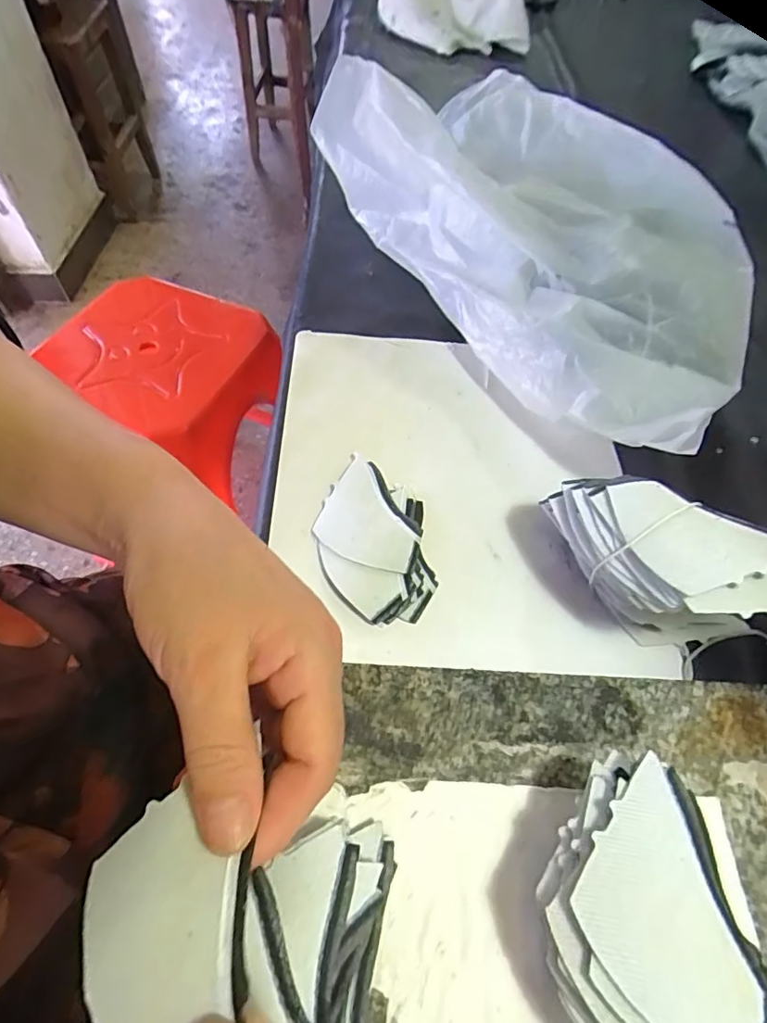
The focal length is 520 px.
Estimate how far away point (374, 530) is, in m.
0.343
